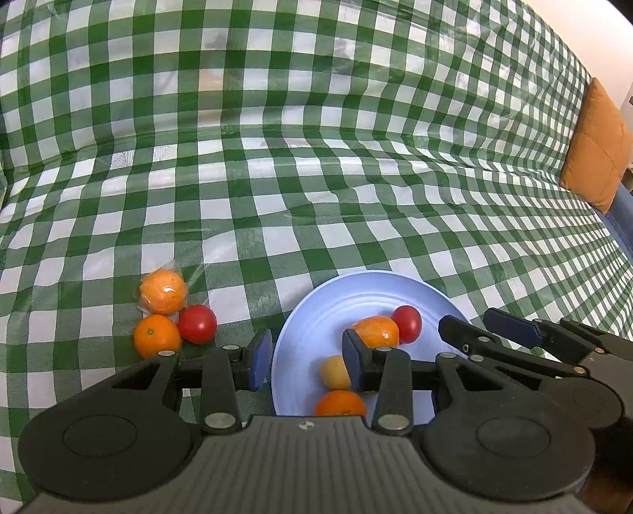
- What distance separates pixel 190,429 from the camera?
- 0.055 metres
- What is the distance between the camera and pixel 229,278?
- 0.256 metres
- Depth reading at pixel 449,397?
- 0.067 metres
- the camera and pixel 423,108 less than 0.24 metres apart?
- no
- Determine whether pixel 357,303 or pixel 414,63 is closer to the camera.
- pixel 357,303
